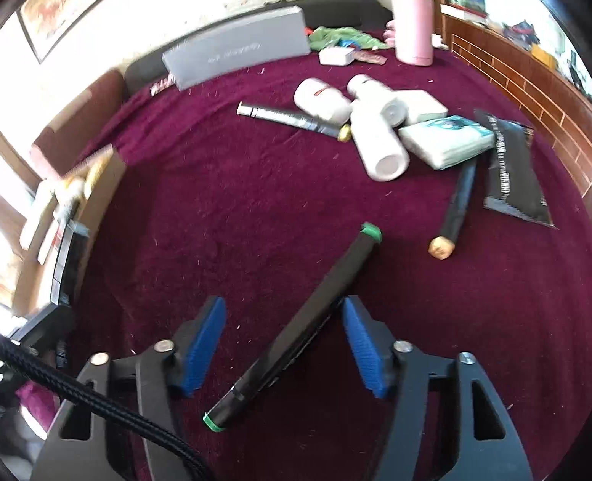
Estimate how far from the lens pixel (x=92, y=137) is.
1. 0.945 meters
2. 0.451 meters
1
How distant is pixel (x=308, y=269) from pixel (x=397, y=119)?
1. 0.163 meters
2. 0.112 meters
1
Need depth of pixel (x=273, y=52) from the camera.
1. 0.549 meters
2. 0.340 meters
2
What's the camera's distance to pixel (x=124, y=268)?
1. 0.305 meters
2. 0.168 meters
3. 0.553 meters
2
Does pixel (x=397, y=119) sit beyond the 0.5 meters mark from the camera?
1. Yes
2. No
2
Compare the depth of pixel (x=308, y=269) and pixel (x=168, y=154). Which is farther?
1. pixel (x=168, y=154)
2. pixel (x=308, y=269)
1
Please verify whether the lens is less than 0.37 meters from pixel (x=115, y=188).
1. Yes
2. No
1
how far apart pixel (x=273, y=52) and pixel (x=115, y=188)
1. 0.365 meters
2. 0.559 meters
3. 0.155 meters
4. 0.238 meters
1
